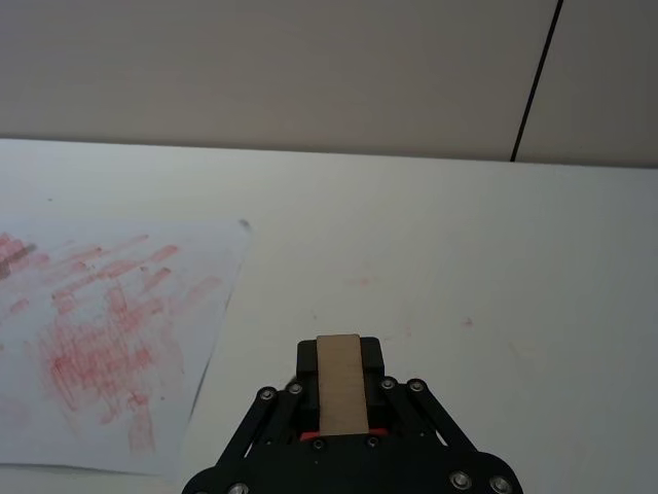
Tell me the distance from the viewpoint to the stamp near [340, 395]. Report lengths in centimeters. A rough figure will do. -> 15 centimetres
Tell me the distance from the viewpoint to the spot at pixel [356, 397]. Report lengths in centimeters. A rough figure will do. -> 14 centimetres
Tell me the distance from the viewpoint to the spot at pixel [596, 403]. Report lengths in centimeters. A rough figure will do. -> 24 centimetres
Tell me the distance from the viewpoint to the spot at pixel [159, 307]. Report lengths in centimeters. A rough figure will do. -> 30 centimetres
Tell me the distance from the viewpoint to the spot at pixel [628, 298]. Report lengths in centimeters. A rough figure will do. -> 29 centimetres
